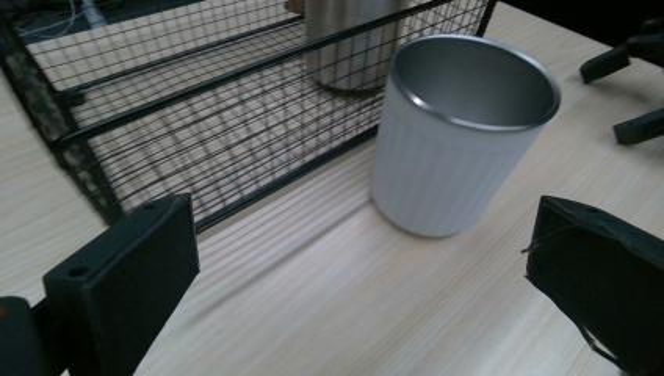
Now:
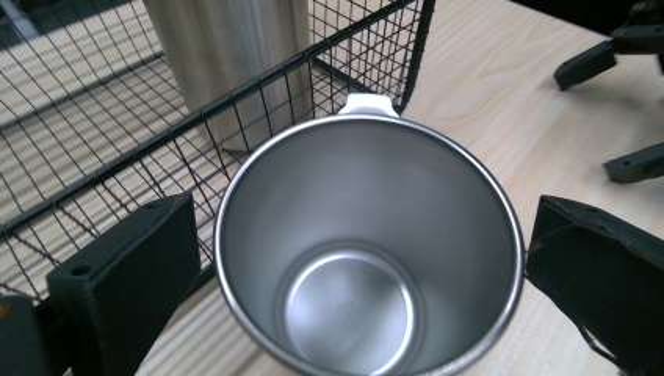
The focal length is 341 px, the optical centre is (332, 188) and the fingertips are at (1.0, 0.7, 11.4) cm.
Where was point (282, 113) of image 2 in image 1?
[374, 54]
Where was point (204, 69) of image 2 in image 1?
[333, 19]
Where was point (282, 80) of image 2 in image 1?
[381, 28]
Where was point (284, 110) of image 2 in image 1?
[375, 51]
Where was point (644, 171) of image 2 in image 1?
[643, 133]
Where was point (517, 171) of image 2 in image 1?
[545, 130]
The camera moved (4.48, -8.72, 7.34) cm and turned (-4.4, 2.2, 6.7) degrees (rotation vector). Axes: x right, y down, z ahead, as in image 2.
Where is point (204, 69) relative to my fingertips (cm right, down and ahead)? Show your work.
Match in image 1: (333, 19)
Lens distortion: small
Corrected for the turn = (333, 19) rotated by (4.4, -2.2, -6.7) degrees = (298, -13)
Disparity in x = 298 - 204 = 94 px
Pixels from centre = 298 - 332 = -34 px
Depth = (focal length * move right - pixels from centre * move ahead) / disparity = (341 * 4.48 - (-34) * 7.34) / 94 = (1527.68 - (-249.56)) / 94 = 1777.24 / 94 = 18.9 cm
Right of the camera = (x - centre x) * depth / focal length = (204 - 332) * 18.9 / 341 = -7.1 cm
Down from the camera = (y - centre y) * depth / focal length = (69 - 188) * 18.9 / 341 = -6.6 cm
From the fingertips = (right, down, depth) - fingertips = (-7.1, -6.6, 18.9) - (1.0, 0.7, 11.4) = (-8.1, -7.3, 7.5) cm
If I closed now, would that point be between the fingertips? no
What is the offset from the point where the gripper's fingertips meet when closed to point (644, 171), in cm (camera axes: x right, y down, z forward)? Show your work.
Match in image 1: (643, 133)
Lens distortion: small
Corrected for the turn = (643, 133) rotated by (4.4, -2.2, -6.7) degrees = (616, 73)
Disparity in y = 73 - 171 = -98 px
Pixels from centre = 73 - 188 = -115 px
Depth = (focal length * move down - pixels from centre * move ahead) / disparity = (341 * (-8.72) - (-115) * 7.34) / (-98) = (-2973.52 - (-844.1)) / (-98) = -2129.42 / (-98) = 21.7 cm
Right of the camera ≈ 20.1 cm
Down from the camera ≈ -1.1 cm
From the fingertips = (right, down, depth) - fingertips = (20.1, -1.1, 21.7) - (1.0, 0.7, 11.4) = (19.1, -1.8, 10.3) cm
If I closed now, would that point be between the fingertips? no
